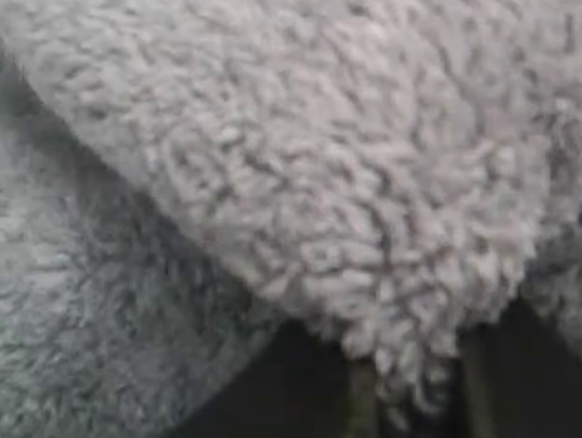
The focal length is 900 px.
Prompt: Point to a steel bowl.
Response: I don't see the steel bowl anywhere in the frame.

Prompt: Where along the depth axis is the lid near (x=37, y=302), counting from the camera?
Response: I don't see the lid anywhere in the frame.

